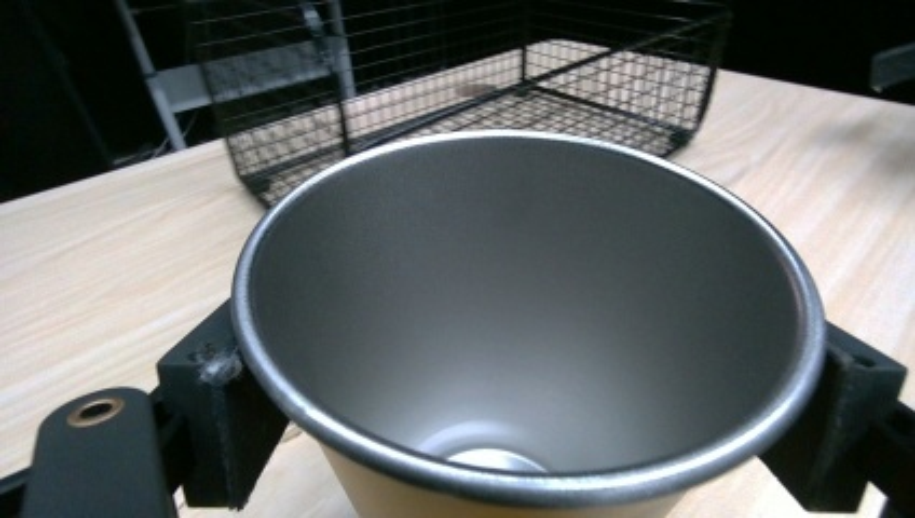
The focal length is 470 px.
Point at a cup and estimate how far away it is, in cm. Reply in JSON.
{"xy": [527, 314], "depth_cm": 12.2}
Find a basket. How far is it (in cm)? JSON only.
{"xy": [432, 98], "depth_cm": 52.1}
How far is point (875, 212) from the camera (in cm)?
30.9
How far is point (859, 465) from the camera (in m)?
0.067
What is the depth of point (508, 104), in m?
0.489
